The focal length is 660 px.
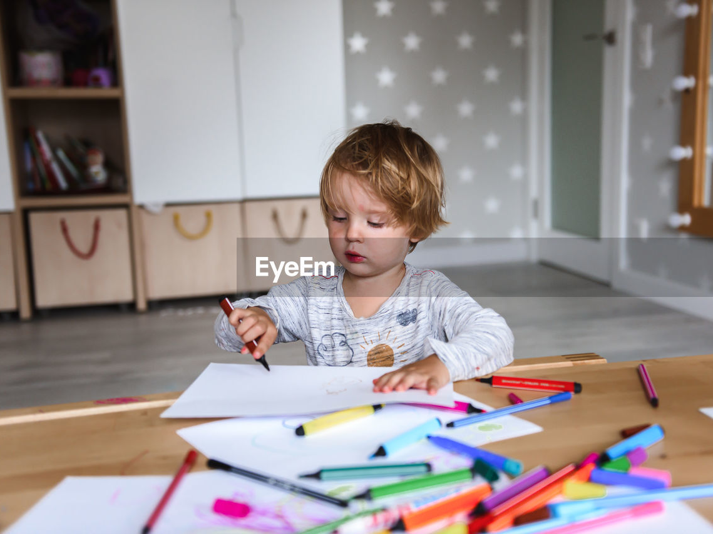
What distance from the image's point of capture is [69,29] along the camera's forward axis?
259 centimetres

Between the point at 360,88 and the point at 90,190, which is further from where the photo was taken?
the point at 360,88

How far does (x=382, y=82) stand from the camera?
10.5ft

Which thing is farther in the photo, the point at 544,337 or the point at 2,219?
the point at 2,219

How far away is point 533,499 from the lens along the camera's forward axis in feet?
1.21

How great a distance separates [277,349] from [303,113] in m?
1.03

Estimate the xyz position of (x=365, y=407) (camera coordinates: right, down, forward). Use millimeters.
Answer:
(7, 110, 519)

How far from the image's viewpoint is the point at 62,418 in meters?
0.56

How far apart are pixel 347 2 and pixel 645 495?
3038mm

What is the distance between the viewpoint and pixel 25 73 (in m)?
2.55

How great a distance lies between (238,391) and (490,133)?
297 centimetres

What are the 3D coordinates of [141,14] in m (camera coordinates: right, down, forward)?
(-0.79, -0.93, 2.43)

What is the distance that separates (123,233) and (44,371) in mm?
785

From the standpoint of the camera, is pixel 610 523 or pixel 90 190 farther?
pixel 90 190

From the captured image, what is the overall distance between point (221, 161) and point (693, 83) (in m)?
1.71

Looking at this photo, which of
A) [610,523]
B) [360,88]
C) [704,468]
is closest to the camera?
[610,523]

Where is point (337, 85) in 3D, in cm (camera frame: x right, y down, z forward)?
(-8, -72, 262)

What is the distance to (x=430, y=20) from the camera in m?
3.18

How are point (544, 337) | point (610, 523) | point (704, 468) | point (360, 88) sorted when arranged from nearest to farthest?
point (610, 523) → point (704, 468) → point (544, 337) → point (360, 88)

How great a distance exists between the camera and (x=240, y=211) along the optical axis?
8.65ft

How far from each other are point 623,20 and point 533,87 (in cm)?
73

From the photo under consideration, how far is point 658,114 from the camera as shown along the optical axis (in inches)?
96.3

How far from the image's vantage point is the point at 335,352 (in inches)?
34.7
